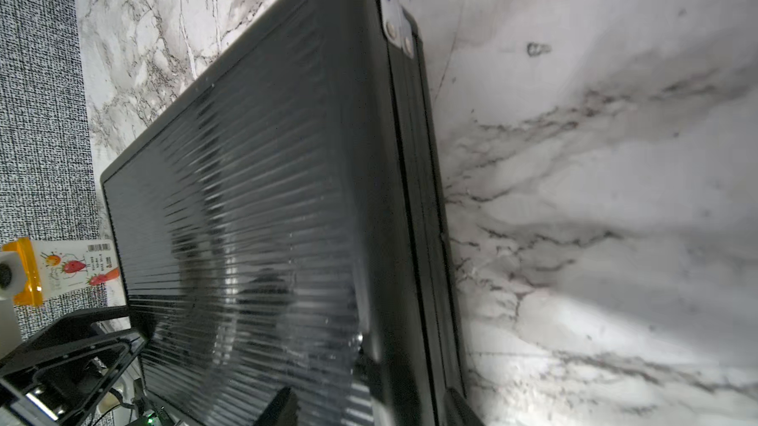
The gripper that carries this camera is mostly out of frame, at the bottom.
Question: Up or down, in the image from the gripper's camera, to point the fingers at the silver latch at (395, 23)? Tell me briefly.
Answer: Looks like up.

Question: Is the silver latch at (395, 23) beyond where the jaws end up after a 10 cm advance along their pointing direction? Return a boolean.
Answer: False

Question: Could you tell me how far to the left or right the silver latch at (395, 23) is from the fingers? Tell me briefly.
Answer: I'd say 0.7 cm right.

